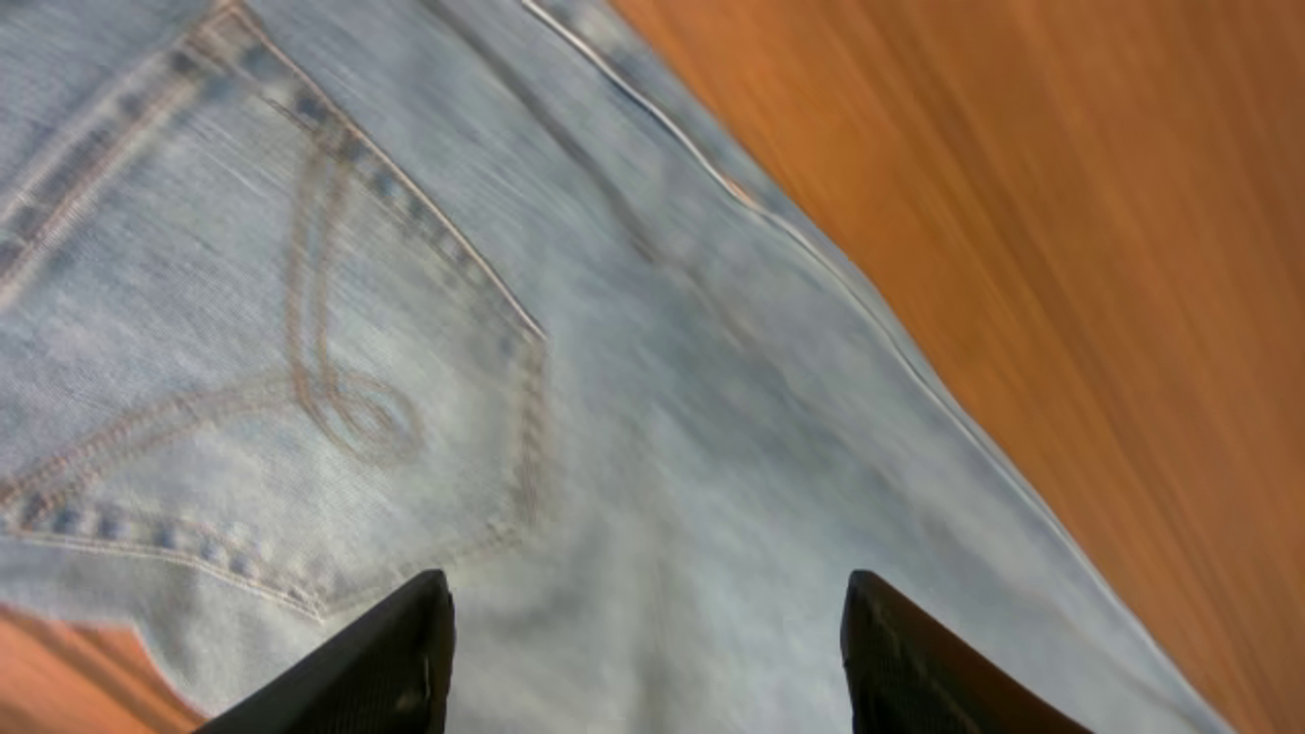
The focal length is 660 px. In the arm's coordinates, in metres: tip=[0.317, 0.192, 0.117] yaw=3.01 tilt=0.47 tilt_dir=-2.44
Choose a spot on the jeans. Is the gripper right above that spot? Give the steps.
Jeans: pixel (437, 323)
Going straight down, the gripper lands at: (523, 424)
Offset right in the picture ≈ -0.026 m
Offset up in the picture ≈ 0.034 m
Picture right, in the arm's axes = (cos(yaw), sin(yaw)) = (cos(3.01), sin(3.01)) = (-0.991, 0.131)
Picture up, in the arm's axes = (-sin(yaw), cos(yaw)) = (-0.131, -0.991)
Move = offset right × picture right + offset up × picture up = -0.026 × (-0.991, 0.131) + 0.034 × (-0.131, -0.991) = (0.021, -0.037) m
Target = tip + move = (0.317, 0.192) + (0.021, -0.037) = (0.338, 0.155) m
Length of the move = √(0.021² + (-0.037)²) = 0.043 m
Lined up (within 0.02 m)? 0.043 ≥ 0.02, so no
